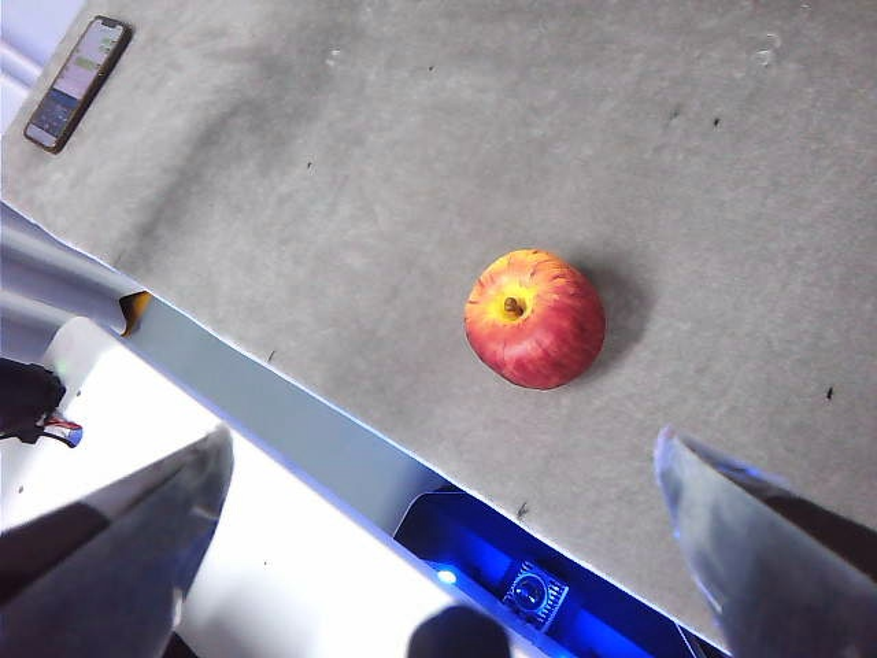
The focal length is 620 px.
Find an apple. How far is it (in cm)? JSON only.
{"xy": [535, 318], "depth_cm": 30.0}
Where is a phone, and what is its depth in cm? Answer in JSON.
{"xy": [80, 82], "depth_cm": 67.5}
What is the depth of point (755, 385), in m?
0.31
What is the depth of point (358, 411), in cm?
40.5
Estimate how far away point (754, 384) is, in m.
0.31
